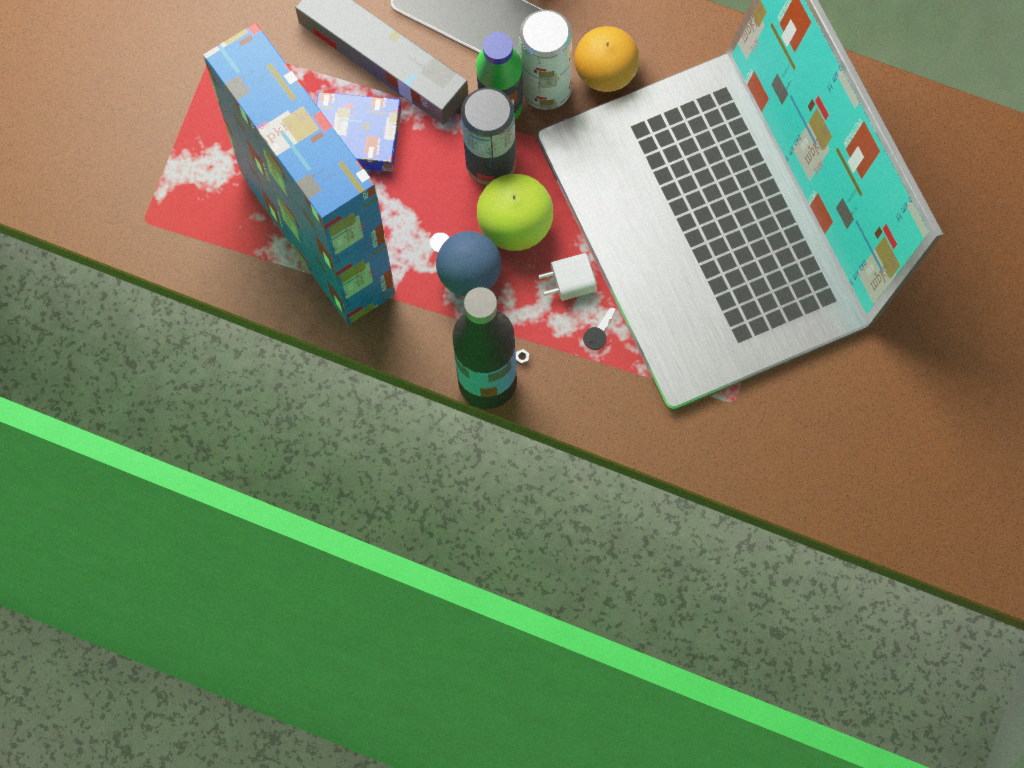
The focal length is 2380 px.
### depth of the box near x=302, y=172
[feet]
By my estimate, the box near x=302, y=172 is 7.2 ft from the camera.

### How far into the scene is the plug near x=571, y=277, counting from the camera (feet)?
The distance from the camera to the plug near x=571, y=277 is 8.0 ft.

### Quick check: how far is the surface at x=463, y=420 from the box near x=302, y=172 (feet)?
As the crow flies, the surface at x=463, y=420 to the box near x=302, y=172 is 3.8 ft.

### Tell me if the phone near x=468, y=18 is beyond 10 ft from the camera.
no

### the depth at the surface at x=440, y=119 (feet)?
The estimated depth of the surface at x=440, y=119 from the camera is 8.2 ft.

